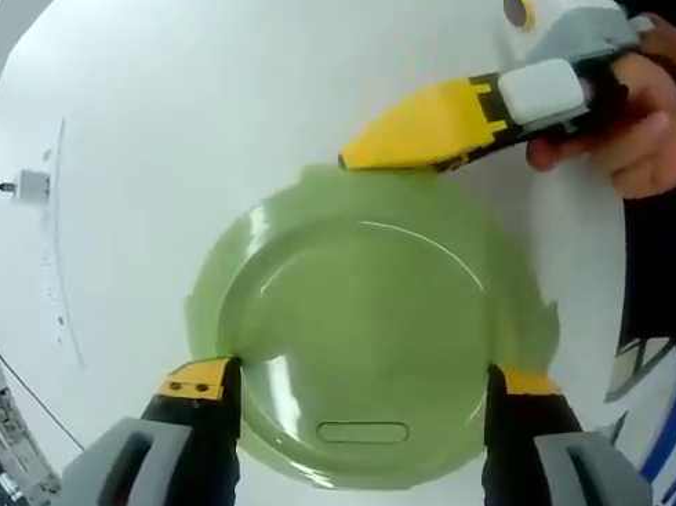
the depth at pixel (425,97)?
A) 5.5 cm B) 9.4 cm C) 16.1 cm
B)
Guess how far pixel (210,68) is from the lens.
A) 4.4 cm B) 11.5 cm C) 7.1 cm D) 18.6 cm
D)
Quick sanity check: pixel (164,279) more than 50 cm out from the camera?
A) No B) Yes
A)
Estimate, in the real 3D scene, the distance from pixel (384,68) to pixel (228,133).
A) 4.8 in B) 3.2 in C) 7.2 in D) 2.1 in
A)
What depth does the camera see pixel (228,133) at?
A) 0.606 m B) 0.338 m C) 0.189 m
C)
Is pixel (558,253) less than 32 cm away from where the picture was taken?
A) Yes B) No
A)
